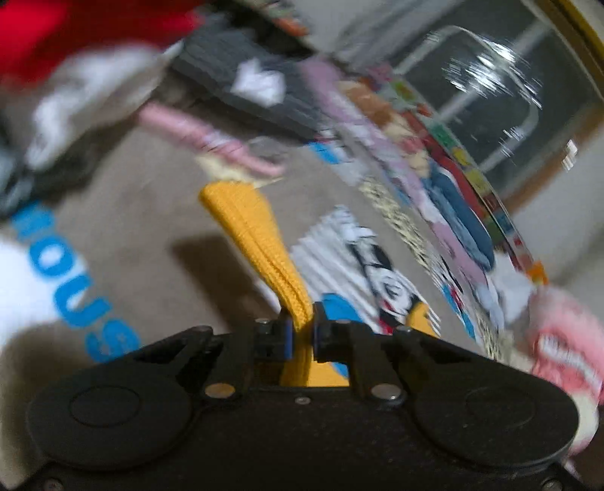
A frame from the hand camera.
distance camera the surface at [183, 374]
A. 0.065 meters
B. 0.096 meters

A

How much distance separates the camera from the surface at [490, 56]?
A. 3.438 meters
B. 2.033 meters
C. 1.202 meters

C

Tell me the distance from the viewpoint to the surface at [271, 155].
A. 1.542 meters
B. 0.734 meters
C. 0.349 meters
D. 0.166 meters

C

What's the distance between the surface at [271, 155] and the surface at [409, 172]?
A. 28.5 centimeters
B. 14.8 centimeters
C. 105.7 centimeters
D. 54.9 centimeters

C

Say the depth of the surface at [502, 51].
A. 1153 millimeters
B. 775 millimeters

A

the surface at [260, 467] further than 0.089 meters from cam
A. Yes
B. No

B

